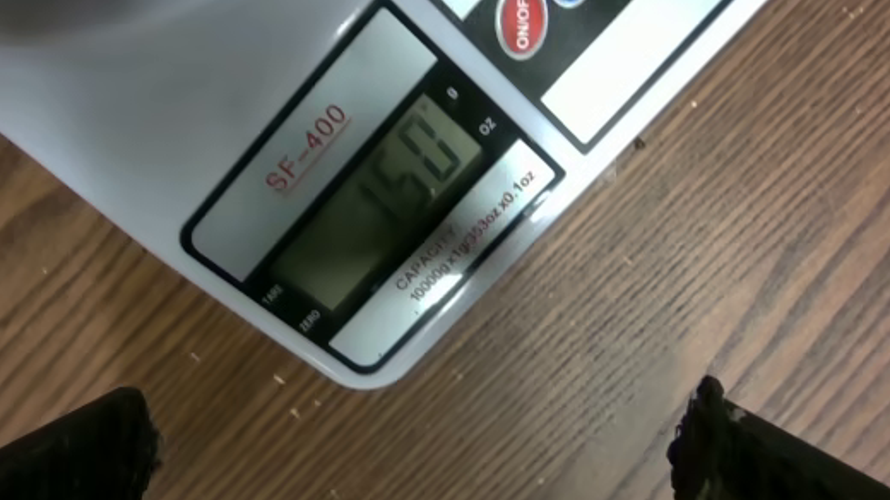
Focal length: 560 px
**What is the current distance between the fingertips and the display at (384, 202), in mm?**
48 mm

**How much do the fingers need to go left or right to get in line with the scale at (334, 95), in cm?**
left: 1.8 cm

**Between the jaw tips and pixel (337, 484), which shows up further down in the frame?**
pixel (337, 484)

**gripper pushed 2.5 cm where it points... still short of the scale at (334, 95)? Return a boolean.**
true

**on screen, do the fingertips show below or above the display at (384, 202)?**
below

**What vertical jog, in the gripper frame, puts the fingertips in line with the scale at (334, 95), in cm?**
up: 4.6 cm

